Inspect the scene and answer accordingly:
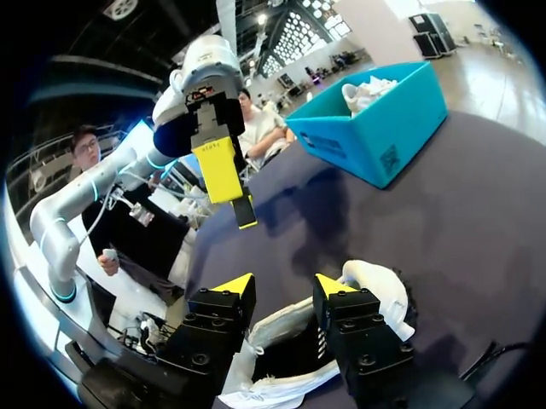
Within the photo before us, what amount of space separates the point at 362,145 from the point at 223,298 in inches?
10.32

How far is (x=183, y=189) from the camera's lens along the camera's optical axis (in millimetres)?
4284

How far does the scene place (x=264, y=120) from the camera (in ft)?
4.484

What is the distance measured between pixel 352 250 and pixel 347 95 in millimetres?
457

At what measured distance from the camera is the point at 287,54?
17.098 ft

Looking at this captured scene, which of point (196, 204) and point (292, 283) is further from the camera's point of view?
point (196, 204)

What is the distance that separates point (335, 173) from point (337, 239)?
0.619 ft

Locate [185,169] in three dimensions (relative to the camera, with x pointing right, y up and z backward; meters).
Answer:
(-2.642, 1.075, -4.171)

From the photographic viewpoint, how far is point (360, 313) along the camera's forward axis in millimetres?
70

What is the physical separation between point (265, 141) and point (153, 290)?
296.3 centimetres

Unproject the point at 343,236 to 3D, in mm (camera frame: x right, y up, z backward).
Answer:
(96, -45, -284)

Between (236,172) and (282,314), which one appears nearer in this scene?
(236,172)

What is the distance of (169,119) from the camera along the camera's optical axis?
0.145 meters

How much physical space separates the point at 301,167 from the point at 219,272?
39.9 cm

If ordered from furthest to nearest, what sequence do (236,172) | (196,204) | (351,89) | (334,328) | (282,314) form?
(196,204) > (351,89) > (282,314) > (236,172) > (334,328)

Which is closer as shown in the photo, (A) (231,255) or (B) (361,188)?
(B) (361,188)

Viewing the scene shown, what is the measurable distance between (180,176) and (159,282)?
294.7 centimetres

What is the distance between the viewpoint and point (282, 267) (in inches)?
12.83

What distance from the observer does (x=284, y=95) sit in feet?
19.872

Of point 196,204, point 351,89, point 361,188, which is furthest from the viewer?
point 196,204

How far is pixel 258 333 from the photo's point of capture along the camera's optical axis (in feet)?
0.445

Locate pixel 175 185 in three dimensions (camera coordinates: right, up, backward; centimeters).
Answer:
(-295.7, 65.3, -417.2)

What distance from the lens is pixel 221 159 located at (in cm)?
10.7
